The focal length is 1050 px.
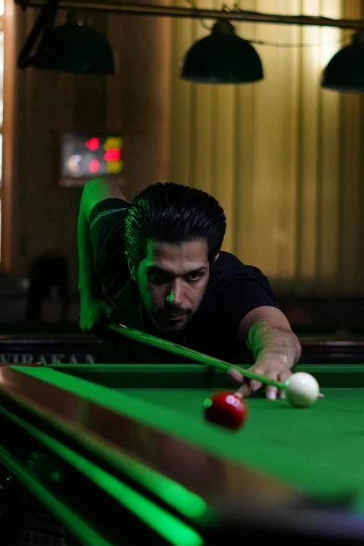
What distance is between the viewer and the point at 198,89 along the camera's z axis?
6.16 m

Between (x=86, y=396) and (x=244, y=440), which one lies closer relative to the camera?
(x=244, y=440)

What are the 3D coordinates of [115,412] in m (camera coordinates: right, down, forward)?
(-0.08, 0.17, 1.29)

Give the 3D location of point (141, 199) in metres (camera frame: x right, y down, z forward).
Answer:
(-0.10, -0.18, 2.52)

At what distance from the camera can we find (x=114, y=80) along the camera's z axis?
241 inches

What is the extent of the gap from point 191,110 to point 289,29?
78 cm

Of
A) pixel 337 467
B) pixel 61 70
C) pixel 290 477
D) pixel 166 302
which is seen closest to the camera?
pixel 290 477

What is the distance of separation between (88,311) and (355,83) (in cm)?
209

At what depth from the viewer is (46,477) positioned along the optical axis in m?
1.38

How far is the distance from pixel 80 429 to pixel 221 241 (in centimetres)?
145

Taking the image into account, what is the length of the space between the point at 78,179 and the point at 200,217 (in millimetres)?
3637

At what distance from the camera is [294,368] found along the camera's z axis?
7.02ft

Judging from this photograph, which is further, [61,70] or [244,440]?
[61,70]

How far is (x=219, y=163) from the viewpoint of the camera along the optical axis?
20.2 ft

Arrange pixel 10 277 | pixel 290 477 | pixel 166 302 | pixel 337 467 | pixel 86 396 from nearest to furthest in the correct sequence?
pixel 290 477 < pixel 337 467 < pixel 86 396 < pixel 166 302 < pixel 10 277

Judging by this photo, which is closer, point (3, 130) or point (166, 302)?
point (166, 302)

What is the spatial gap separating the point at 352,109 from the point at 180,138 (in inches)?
41.9

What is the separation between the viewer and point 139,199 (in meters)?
2.55

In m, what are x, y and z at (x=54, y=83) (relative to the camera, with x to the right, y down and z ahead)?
(-0.73, -1.09, 6.05)

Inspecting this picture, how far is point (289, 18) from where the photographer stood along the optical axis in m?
4.56

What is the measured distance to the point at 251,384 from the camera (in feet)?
6.23

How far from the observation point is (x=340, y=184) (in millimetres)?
6296

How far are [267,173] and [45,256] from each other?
4.59 ft
